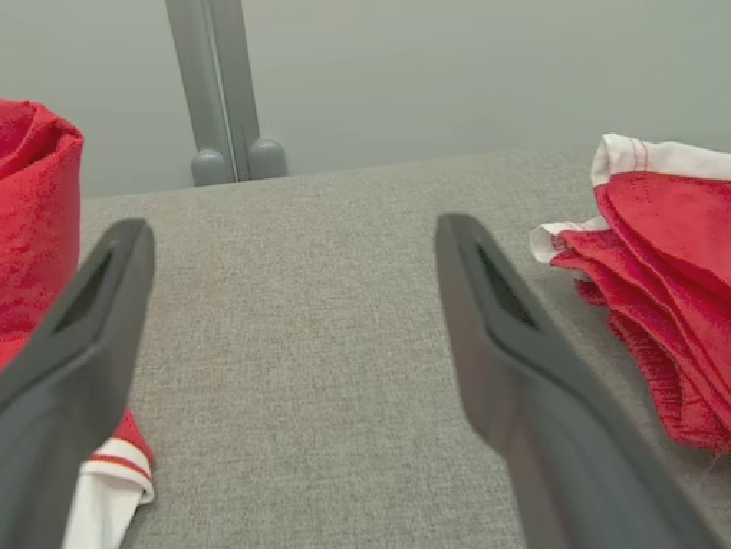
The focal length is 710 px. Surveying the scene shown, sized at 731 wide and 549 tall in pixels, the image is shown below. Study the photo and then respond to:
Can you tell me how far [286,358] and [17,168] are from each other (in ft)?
0.459

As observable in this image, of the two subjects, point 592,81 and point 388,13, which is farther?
point 592,81

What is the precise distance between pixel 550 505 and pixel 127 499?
0.210 m

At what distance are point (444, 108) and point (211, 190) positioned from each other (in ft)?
1.279

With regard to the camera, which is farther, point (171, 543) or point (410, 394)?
point (410, 394)

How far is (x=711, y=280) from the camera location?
269 millimetres

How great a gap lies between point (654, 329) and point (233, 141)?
0.574 meters

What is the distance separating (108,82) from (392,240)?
45.0 cm

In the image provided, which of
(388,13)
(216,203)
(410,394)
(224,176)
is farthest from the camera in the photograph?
(224,176)

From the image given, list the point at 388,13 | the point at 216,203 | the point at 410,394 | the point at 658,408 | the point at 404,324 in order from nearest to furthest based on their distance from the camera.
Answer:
the point at 658,408
the point at 410,394
the point at 404,324
the point at 216,203
the point at 388,13

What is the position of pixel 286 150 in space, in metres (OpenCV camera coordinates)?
(-0.089, -0.139, 0.784)

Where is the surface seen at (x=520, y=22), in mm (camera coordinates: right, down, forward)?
(160, -260, 731)

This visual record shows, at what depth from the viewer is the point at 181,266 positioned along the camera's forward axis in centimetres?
37.4

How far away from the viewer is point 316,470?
27.0 cm

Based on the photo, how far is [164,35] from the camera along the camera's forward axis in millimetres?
673

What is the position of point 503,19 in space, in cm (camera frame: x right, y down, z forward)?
(14.2, -26.2, 72.6)

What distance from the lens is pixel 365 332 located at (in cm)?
32.7

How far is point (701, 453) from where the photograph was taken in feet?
0.912

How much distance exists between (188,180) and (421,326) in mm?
514

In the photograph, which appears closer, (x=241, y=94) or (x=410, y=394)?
(x=410, y=394)

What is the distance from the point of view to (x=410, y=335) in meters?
0.327

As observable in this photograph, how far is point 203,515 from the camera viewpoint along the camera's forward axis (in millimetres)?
256

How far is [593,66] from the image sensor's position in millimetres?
774
